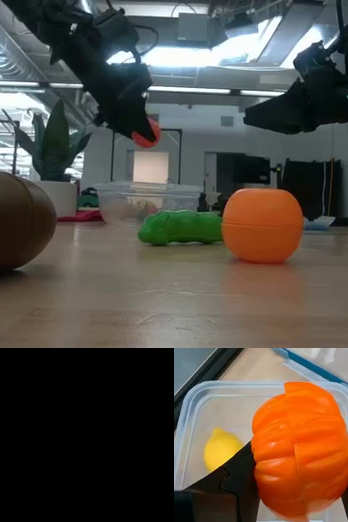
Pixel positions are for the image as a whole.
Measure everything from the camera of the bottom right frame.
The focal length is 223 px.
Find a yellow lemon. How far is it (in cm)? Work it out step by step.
Position in the image: (222, 449)
Opposite edges: (204, 460), (233, 433)
Apparent span = sqrt((233 - 204)^2 + (460 - 433)^2) = 40 px
Actual span: about 3.8 cm
Depth = focal length * actual span / apparent span = 223 * 3.8 / 40 = 21.2 cm
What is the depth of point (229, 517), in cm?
5.2
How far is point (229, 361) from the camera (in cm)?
31.2
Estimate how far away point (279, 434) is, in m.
0.08
